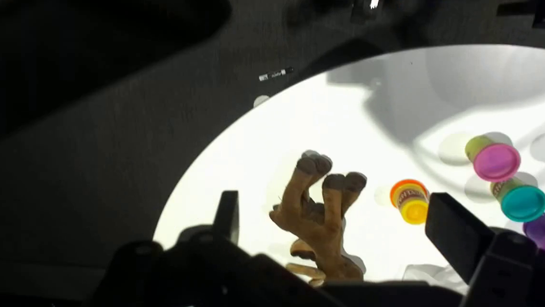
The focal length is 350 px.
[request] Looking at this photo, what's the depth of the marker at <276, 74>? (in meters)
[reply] roughly 1.25 m
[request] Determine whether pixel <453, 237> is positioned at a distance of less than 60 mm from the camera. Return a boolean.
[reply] false
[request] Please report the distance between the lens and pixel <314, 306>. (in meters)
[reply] roughly 0.08 m
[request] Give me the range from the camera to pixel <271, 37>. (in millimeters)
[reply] roughly 1204 mm
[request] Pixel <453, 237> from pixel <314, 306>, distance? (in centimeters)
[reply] roughly 9 cm
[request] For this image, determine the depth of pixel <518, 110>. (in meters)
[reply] roughly 0.46 m
